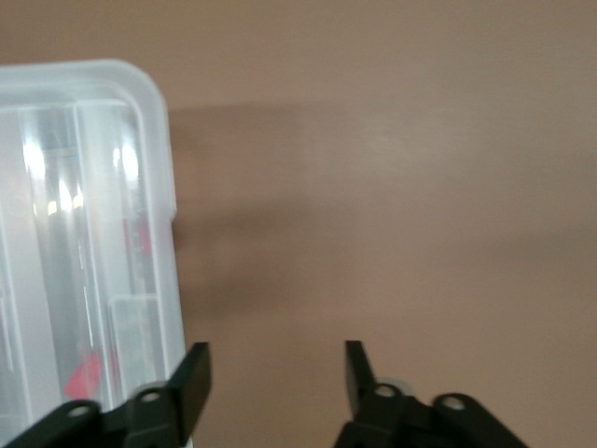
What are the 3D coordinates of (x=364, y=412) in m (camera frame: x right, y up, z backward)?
(0.018, -0.053, -0.102)

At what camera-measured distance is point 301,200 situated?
0.398 m

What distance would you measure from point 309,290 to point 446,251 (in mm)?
161

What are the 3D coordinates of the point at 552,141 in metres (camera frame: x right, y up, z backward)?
(0.275, 0.092, -0.390)

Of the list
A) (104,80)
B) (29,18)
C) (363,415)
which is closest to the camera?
(363,415)

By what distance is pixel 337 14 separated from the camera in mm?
376

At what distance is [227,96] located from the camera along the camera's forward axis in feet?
1.269

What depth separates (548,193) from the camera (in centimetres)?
39.6

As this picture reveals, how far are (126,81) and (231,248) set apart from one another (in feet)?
0.728

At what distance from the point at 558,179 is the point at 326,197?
0.256m

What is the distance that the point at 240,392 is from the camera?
16.56 inches

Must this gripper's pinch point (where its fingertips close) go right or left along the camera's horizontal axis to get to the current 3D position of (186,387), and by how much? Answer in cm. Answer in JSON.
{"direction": "left", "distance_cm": 2.9}

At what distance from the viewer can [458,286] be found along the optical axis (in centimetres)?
40.9

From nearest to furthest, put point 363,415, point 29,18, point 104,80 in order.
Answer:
point 363,415, point 104,80, point 29,18

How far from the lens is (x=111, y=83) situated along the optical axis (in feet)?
0.707

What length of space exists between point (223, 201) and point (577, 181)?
392 mm

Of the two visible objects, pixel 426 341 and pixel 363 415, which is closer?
pixel 363 415

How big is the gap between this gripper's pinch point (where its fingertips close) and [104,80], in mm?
189

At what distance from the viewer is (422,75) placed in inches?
15.13

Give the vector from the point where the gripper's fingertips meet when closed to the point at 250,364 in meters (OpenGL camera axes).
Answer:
(-0.048, -0.102, -0.255)

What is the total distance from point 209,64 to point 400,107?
0.210 m

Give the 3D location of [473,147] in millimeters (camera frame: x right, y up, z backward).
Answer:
(189, 85, -393)

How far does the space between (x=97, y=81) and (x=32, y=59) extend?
0.251 metres

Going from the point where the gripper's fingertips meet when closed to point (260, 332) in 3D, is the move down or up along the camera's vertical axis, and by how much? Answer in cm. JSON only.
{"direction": "down", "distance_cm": 6.3}

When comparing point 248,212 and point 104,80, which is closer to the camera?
point 104,80

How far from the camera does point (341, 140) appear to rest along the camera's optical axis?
1.288 ft

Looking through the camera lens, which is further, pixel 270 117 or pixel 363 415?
pixel 270 117
